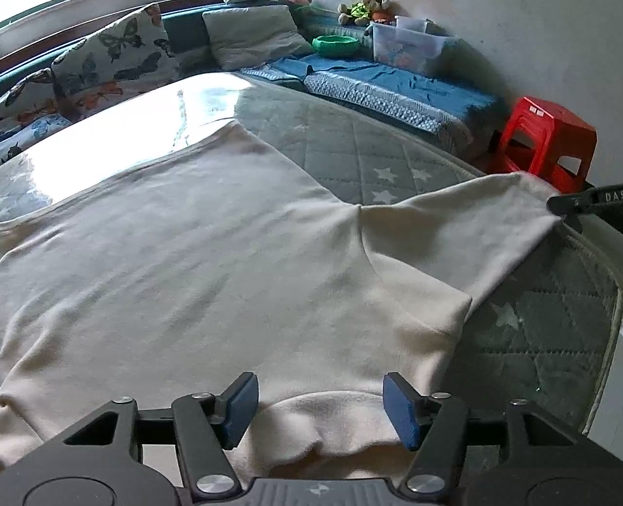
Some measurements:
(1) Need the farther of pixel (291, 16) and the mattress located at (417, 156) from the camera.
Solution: Pixel (291, 16)
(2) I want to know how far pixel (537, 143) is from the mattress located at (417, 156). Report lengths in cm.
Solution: Roughly 111.5 cm
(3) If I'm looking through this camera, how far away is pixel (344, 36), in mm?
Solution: Roughly 1890 mm
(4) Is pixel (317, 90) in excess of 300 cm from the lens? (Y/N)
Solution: N
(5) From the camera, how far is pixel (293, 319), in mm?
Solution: Roughly 201 mm
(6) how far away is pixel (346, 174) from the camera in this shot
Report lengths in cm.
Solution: Roughly 32.6 cm
